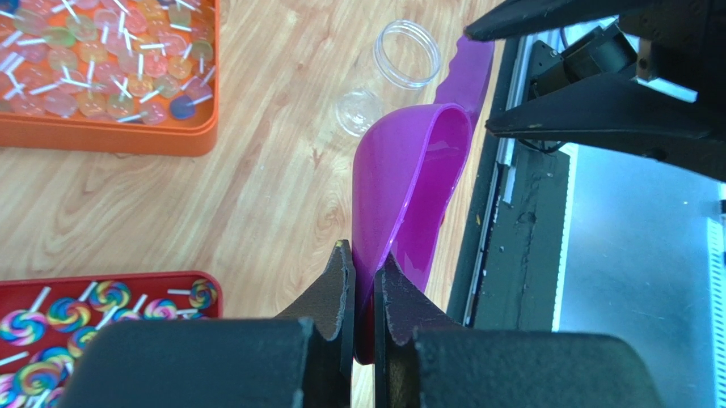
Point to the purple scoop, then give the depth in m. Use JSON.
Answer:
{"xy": [409, 170], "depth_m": 0.122}

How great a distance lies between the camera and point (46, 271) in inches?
11.45

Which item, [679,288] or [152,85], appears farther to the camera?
[679,288]

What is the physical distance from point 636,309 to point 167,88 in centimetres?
68.1

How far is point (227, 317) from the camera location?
33.4cm

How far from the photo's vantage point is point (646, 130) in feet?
0.54

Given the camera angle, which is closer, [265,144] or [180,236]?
[180,236]

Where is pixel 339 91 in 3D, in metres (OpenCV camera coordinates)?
(-0.034, -0.138, 0.437)

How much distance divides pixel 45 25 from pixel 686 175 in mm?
962

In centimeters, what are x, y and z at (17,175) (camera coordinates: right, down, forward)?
(-28.7, -2.6, 29.8)

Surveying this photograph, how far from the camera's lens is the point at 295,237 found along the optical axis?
0.38m

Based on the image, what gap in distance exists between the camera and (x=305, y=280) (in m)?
0.37

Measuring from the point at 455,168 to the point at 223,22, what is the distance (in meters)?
0.36

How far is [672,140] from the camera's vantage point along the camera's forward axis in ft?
0.53

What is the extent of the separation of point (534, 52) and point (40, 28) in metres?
0.62

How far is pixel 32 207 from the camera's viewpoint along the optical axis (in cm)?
29.7

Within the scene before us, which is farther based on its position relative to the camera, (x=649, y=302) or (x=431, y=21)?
(x=649, y=302)

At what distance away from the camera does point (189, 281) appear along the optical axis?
31.9 cm
